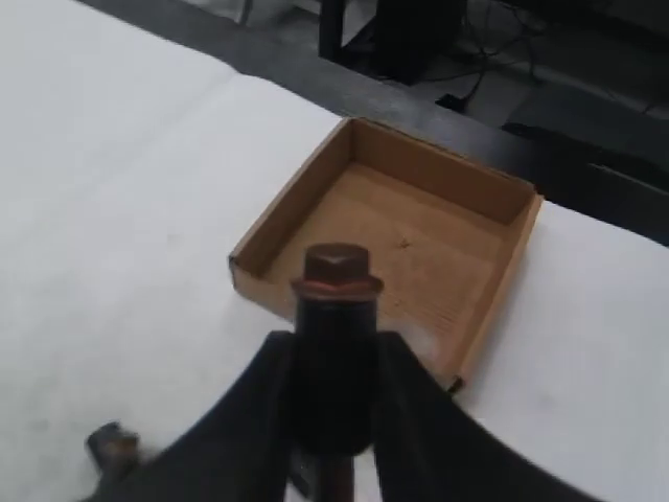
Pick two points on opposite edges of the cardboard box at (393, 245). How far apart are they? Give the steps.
True size ≈ 16.3 cm
Opposite edges: (277, 195), (507, 294)
Size in pixels = sqrt((507 - 277)^2 + (294 - 195)^2) = 250 px
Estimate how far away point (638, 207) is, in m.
0.42
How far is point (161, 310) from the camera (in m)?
0.33
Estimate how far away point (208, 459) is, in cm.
6.9
